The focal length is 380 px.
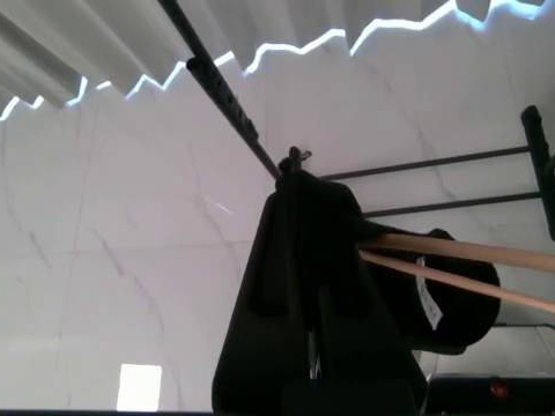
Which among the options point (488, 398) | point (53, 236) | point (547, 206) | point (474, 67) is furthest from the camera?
point (53, 236)

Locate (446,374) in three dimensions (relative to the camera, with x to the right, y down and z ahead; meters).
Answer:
(0.361, 0.357, 0.802)

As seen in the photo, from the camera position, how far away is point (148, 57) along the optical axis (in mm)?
1422

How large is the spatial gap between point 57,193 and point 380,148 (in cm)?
130.1

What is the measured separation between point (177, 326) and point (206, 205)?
42.6cm

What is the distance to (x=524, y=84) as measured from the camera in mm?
1171

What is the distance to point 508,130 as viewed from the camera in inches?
45.12

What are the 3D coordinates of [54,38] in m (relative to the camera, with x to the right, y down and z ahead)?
(-0.802, -0.612, 1.311)

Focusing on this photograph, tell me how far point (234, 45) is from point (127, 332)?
3.516 feet

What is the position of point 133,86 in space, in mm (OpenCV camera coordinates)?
(-611, -518, 1564)

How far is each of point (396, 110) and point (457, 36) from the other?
327mm

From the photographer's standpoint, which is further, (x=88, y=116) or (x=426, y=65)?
(x=88, y=116)

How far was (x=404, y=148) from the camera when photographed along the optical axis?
1212mm

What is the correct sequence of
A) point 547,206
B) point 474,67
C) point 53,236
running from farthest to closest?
point 53,236 > point 474,67 > point 547,206

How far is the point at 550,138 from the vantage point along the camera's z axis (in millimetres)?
1108

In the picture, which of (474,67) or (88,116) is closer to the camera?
(474,67)

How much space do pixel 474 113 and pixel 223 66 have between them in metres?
0.91

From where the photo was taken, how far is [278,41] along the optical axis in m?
1.34

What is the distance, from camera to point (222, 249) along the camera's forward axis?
50.10 inches

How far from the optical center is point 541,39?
1198 millimetres

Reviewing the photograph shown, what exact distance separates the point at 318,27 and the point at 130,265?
1.07 m

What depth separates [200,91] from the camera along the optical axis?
4.891 feet

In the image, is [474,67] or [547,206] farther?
[474,67]
